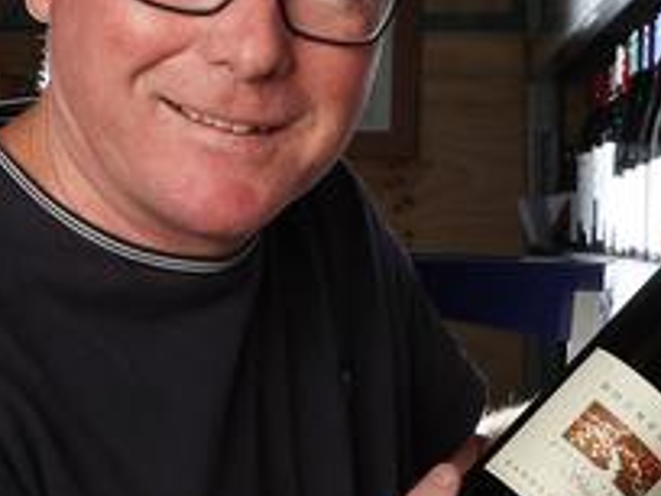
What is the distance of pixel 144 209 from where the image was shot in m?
1.07

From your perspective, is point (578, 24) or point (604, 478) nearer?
point (604, 478)

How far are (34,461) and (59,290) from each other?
0.13m

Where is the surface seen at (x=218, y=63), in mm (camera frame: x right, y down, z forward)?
(-76, -127, 1010)

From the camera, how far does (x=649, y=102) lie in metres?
2.50

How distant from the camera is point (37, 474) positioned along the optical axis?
0.97 m

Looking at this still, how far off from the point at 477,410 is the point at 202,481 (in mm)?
460

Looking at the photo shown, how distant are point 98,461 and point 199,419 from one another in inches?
3.3

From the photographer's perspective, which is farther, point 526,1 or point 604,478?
point 526,1

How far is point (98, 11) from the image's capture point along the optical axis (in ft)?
3.38

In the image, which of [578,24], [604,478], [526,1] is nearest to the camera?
[604,478]

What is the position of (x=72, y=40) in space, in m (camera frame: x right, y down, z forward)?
(-0.18, -0.15, 1.06)

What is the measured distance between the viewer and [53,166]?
1105mm

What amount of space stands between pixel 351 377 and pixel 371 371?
0.09ft

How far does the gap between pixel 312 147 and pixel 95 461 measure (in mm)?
271

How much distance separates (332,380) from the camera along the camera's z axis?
1.22 metres

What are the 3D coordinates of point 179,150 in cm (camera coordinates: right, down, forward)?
(-10, -7, 102)

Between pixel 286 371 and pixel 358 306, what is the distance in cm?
14

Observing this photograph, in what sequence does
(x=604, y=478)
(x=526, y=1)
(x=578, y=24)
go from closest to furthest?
(x=604, y=478) → (x=578, y=24) → (x=526, y=1)

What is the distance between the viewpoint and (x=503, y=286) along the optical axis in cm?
203

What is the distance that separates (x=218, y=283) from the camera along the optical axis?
1119mm

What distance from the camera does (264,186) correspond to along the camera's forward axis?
106 centimetres
